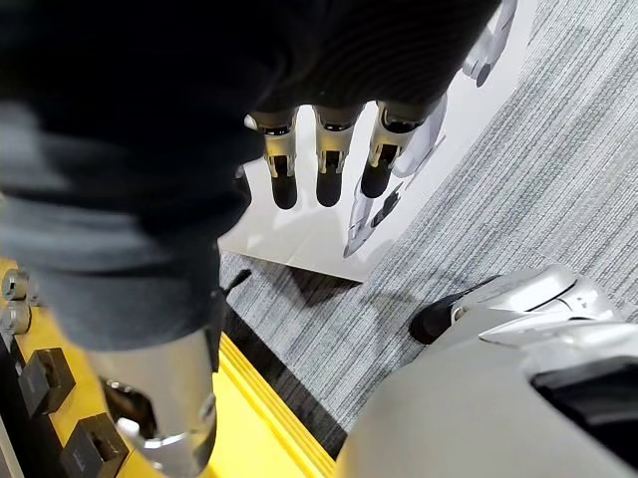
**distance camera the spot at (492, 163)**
around 521 mm

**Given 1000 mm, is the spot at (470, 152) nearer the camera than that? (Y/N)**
Y

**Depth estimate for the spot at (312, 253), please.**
around 368 mm

